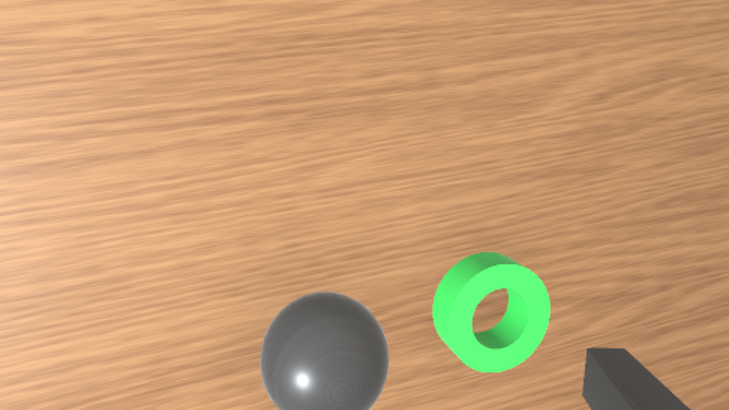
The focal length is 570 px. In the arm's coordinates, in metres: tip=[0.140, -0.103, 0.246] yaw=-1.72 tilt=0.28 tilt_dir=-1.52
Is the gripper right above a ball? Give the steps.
Ball: at (324, 361)
Spot straight below the gripper: (224, 183)
Offset right in the picture ~ 0.035 m
Offset up in the picture ~ -0.062 m
Picture right, in the arm's axes = (cos(yaw), sin(yaw)) = (cos(-1.72), sin(-1.72)) = (-0.149, -0.989)
Picture up, in the arm's axes = (-sin(yaw), cos(yaw)) = (0.989, -0.149)
Move = offset right * picture right + offset up * picture up = 0.035 * (-0.149, -0.989) + (-0.062) * (0.989, -0.149) = (-0.067, -0.025) m
Target = tip + move = (0.140, -0.103) + (-0.067, -0.025) = (0.073, -0.128) m
Distance to move = sqrt((-0.067)**2 + (-0.025)**2) = 0.072 m
Lined up (within 0.02 m)? 0.072 >= 0.02, so no
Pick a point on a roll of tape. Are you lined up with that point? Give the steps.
Roll of tape: at (512, 326)
Spot straight below the gripper: (224, 183)
Offset right in the picture ~ 0.146 m
Offset up in the picture ~ -0.081 m
Picture right, in the arm's axes = (cos(yaw), sin(yaw)) = (cos(-1.72), sin(-1.72)) = (-0.149, -0.989)
Picture up, in the arm's axes = (-sin(yaw), cos(yaw)) = (0.989, -0.149)
Move = offset right * picture right + offset up * picture up = 0.146 * (-0.149, -0.989) + (-0.081) * (0.989, -0.149) = (-0.102, -0.132) m
Target = tip + move = (0.140, -0.103) + (-0.102, -0.132) = (0.038, -0.235) m
Distance to move = sqrt((-0.102)**2 + (-0.132)**2) = 0.167 m
Lined up (within 0.02 m)? 0.167 >= 0.02, so no
